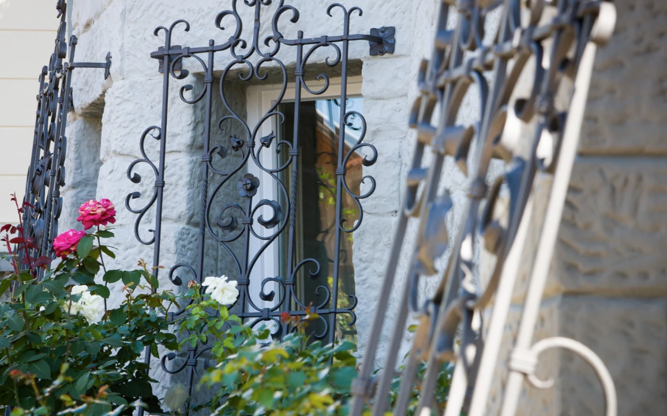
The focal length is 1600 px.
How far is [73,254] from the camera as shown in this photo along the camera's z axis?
5299mm

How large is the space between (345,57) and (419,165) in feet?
10.6

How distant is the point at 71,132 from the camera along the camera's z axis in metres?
7.81

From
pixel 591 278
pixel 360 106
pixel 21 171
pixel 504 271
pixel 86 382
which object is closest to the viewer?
pixel 504 271

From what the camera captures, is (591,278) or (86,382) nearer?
(591,278)

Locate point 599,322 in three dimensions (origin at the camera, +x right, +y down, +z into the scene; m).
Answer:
(0.38, 0.16, 2.29)

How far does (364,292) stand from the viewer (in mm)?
5744

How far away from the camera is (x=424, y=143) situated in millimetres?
2553

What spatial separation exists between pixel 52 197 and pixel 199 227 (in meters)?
1.35

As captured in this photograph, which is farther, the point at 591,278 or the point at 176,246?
the point at 176,246

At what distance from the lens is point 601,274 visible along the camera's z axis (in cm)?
230

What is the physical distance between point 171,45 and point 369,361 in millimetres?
4205

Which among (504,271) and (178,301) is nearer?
(504,271)

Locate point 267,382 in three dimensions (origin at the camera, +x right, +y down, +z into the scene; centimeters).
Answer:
(-11, 30, 274)

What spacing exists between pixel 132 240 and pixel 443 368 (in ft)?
11.7

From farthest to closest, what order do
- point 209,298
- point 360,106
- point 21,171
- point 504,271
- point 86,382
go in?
point 21,171
point 360,106
point 209,298
point 86,382
point 504,271

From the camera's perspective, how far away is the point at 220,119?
6516 millimetres

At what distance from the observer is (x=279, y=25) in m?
6.30

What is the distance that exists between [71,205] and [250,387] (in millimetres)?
4926

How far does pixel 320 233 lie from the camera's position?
22.0 feet

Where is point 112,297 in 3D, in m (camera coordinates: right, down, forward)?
(-0.89, 0.36, 6.43)

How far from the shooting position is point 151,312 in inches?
215

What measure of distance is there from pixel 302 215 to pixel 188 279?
0.73 meters
